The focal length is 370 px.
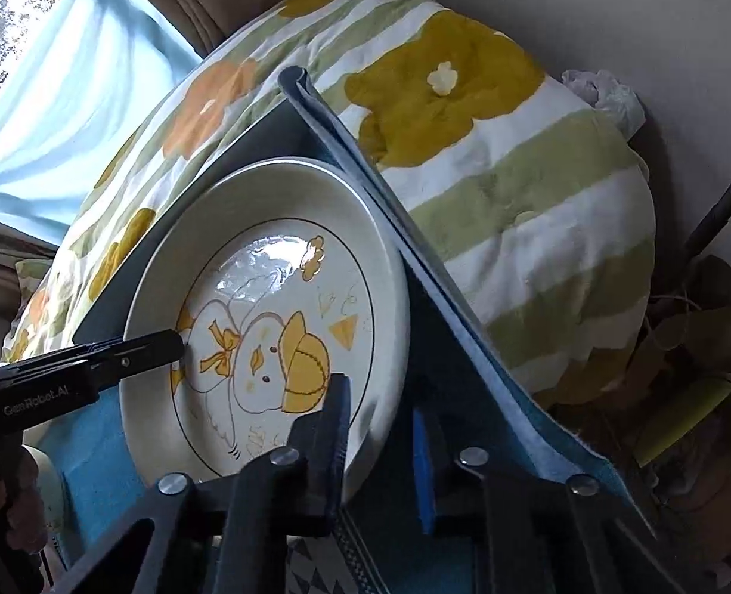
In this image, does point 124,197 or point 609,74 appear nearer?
point 609,74

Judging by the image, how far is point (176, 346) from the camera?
184 millimetres

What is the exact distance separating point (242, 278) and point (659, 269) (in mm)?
540

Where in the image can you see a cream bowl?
(47, 483)

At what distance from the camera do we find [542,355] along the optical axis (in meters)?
0.347

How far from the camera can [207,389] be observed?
171mm

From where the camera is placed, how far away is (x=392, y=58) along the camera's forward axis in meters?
0.452

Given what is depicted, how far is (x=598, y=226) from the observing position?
0.285 m

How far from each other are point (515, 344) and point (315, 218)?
252 millimetres

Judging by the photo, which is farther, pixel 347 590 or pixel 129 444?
pixel 129 444

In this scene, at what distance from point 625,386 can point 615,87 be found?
467 mm

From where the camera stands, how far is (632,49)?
294mm

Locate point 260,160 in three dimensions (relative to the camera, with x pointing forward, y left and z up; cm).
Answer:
(18.3, 5.7, 7.3)

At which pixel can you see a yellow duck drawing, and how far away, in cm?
(263,366), 16.1 cm

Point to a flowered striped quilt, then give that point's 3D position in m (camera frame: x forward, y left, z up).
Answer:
(494, 173), at (0.333, -0.127, 0.122)

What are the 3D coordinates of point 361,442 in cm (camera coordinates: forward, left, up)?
(10.9, 0.2, -4.6)

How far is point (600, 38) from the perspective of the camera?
33.5cm

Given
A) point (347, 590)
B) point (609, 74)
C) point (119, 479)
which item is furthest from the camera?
point (609, 74)

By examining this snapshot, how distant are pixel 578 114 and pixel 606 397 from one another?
443mm

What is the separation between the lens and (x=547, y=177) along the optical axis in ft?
1.000
